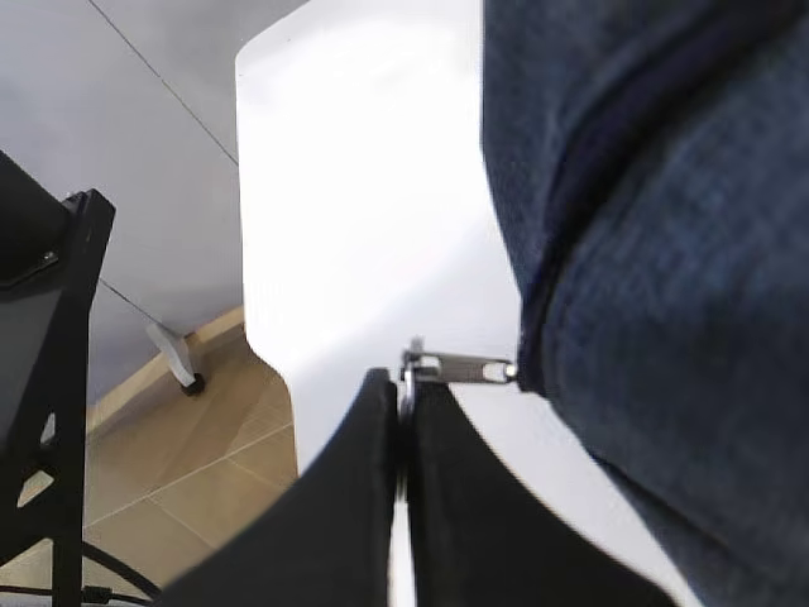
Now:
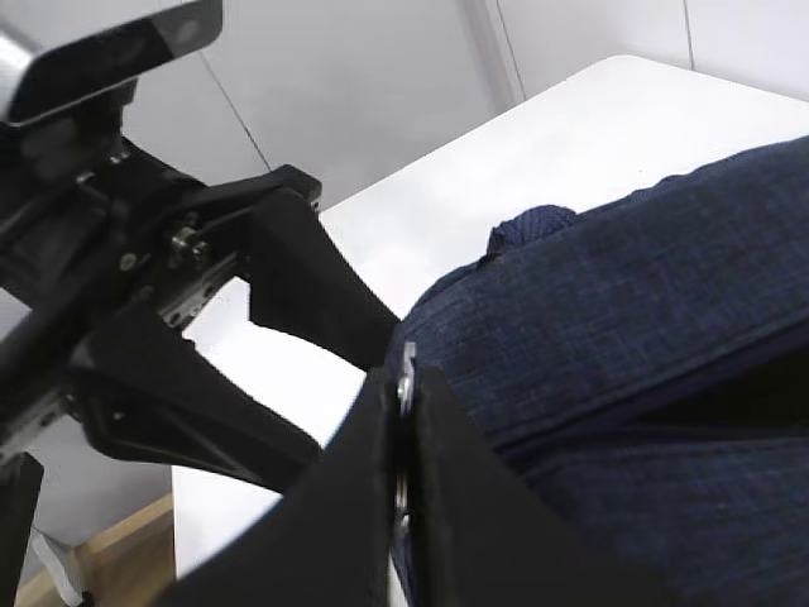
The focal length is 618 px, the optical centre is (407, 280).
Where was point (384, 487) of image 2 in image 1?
on the gripper
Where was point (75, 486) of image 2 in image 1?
[178, 280]
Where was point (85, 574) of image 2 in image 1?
[196, 359]
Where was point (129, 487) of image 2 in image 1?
[228, 284]
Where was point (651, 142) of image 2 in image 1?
out of view
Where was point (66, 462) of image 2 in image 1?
[168, 256]
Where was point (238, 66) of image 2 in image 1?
out of view
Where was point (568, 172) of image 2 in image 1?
out of view
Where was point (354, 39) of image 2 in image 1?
out of view
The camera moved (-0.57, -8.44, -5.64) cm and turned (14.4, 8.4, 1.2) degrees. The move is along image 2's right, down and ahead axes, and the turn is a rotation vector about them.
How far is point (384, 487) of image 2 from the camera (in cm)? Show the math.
Match in image 1: it moves with the camera, so can't triangulate
Estimated depth: about 8.0 cm
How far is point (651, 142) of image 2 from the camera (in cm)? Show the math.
Match in image 1: out of view, so can't triangulate
Estimated depth: about 57.9 cm
